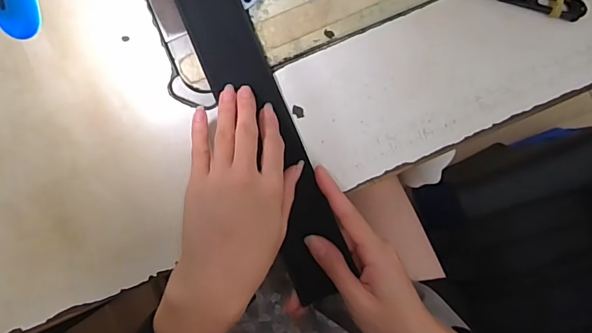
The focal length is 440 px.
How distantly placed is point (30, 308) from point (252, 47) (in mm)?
273

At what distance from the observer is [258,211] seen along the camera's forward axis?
291 mm

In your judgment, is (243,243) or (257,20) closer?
(243,243)

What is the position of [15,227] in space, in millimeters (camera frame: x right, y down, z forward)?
(-226, 49, 345)

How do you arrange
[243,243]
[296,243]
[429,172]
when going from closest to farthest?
[243,243] → [296,243] → [429,172]

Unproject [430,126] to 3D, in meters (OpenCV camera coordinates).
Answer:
(0.108, -0.033, 0.363)

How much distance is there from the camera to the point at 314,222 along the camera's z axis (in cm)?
35.0

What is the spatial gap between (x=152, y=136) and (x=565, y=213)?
0.756 metres

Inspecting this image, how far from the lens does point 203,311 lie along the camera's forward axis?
0.272 meters

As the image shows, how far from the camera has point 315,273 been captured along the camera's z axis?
35.0cm

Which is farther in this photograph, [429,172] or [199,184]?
[429,172]

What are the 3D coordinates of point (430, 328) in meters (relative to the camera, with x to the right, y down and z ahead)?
(0.099, 0.119, 0.338)

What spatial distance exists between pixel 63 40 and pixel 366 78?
0.254m

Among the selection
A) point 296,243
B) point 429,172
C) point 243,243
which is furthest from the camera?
point 429,172

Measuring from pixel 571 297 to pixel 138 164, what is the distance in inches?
30.57

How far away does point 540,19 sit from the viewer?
14.37 inches

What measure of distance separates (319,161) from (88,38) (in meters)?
0.217

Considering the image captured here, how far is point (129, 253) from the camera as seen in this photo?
1.139 ft

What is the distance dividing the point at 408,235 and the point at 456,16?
0.857 feet

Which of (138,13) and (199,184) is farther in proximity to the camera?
(138,13)

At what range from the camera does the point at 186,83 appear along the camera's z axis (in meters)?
0.354

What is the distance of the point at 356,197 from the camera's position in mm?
504

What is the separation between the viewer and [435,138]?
0.363 meters
